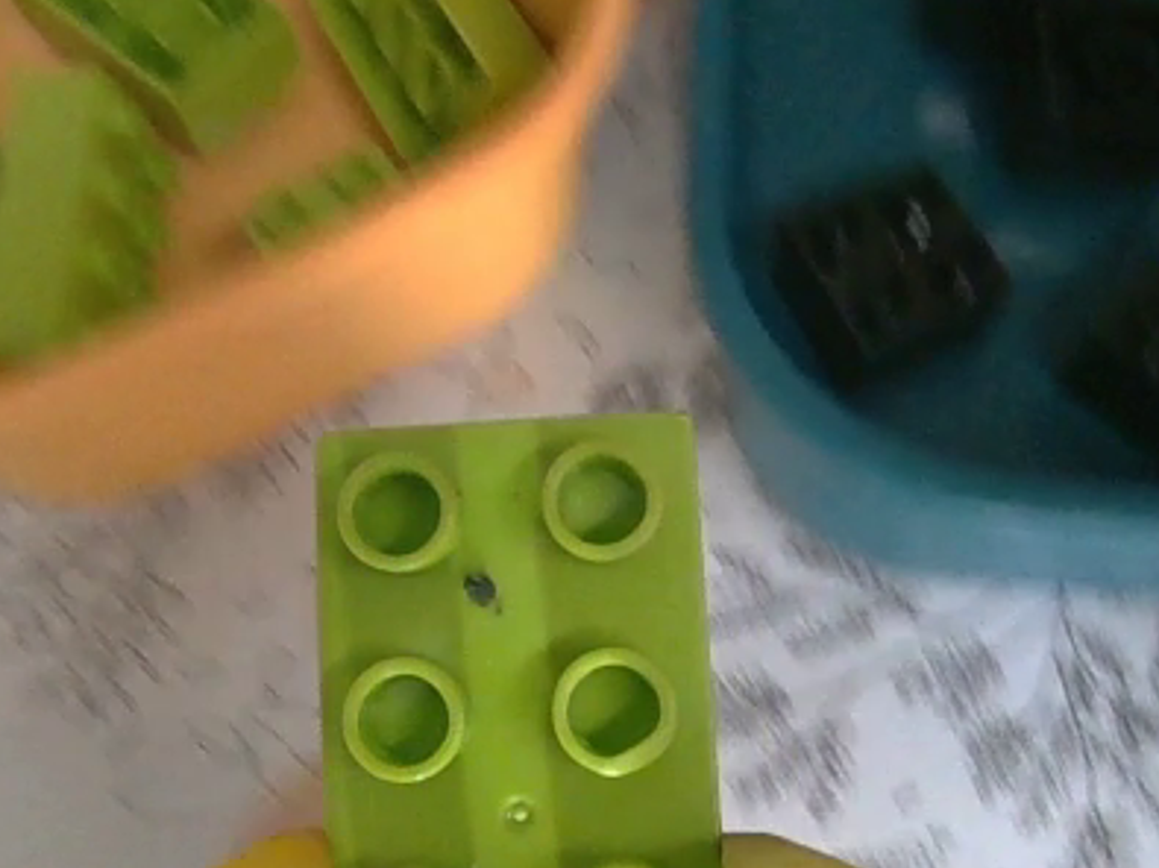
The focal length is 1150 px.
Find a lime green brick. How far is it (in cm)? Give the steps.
Pixel: (520, 778)
Opposite edges: (326, 821), (716, 798)
Size in the image = √((716 − 326)² + (821 − 798)²) = 391 px
Physical size ≈ 3.0 cm
Distance = focal length × physical size / size in the image = 1150 × 3.0 / 391 = 8.8 cm
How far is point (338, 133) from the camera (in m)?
0.251
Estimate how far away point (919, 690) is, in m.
0.200
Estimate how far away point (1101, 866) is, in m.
0.187
